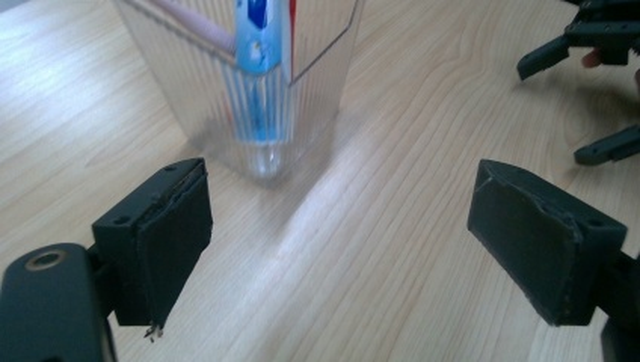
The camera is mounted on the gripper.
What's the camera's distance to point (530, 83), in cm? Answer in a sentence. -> The distance between the lens and point (530, 83) is 31 cm.
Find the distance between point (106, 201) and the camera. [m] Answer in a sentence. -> In this image, the depth of point (106, 201) is roughly 0.22 m.
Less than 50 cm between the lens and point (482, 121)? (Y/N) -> Y
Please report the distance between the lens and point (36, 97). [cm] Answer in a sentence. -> Measured from the camera, point (36, 97) is 26 cm away.
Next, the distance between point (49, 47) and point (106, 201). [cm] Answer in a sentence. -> The Euclidean distance from point (49, 47) to point (106, 201) measures 18 cm.
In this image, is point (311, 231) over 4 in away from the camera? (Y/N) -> Y
